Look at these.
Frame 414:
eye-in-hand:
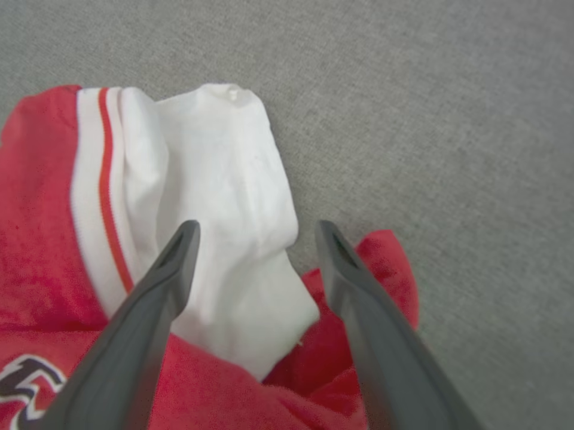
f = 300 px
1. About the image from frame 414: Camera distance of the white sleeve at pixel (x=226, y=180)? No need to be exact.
I'd say 118mm.
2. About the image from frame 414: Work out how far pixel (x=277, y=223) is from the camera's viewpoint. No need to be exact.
The depth is 119mm.
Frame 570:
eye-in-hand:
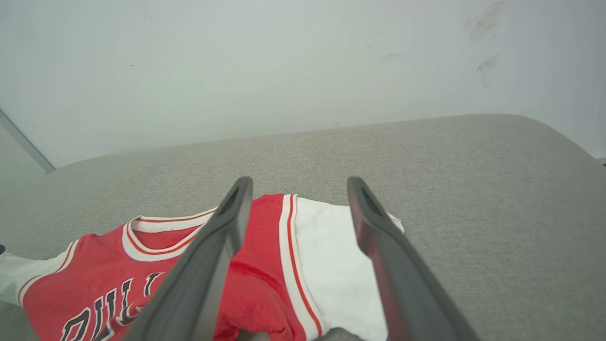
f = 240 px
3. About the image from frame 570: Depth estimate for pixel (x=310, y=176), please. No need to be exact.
Approximately 338mm.
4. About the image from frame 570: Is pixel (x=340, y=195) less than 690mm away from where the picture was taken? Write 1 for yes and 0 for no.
1
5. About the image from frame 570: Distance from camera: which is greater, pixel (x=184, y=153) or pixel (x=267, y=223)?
Pixel (x=184, y=153) is further away.
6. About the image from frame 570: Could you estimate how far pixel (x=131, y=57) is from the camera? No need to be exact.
About 590mm from the camera.
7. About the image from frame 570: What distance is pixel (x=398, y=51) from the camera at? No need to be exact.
Depth: 533mm.
